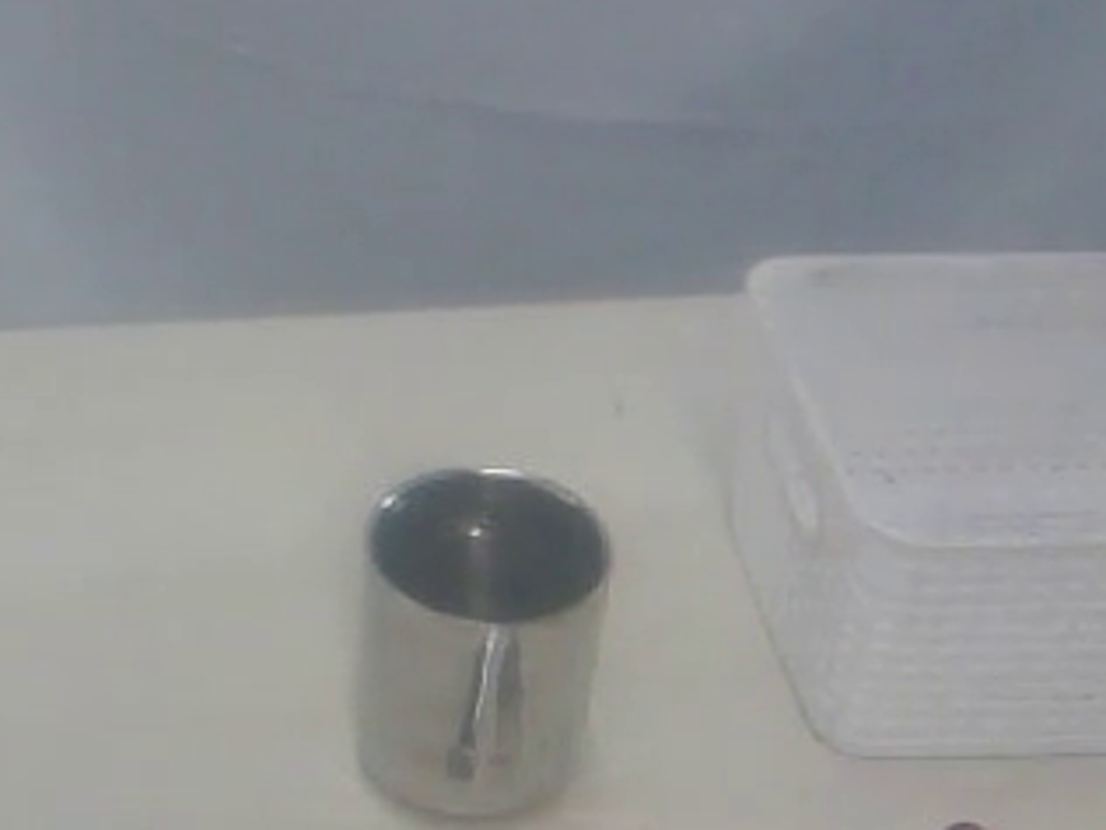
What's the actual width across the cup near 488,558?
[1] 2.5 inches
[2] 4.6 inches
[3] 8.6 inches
[1] 2.5 inches
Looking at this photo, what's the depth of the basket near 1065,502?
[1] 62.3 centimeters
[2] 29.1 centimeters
[1] 62.3 centimeters
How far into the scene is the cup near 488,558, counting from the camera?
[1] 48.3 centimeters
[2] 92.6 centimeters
[1] 48.3 centimeters
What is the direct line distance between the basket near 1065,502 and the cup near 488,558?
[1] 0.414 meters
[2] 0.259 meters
[2] 0.259 meters
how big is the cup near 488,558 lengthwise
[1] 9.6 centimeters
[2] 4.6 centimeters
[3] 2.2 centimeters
[1] 9.6 centimeters
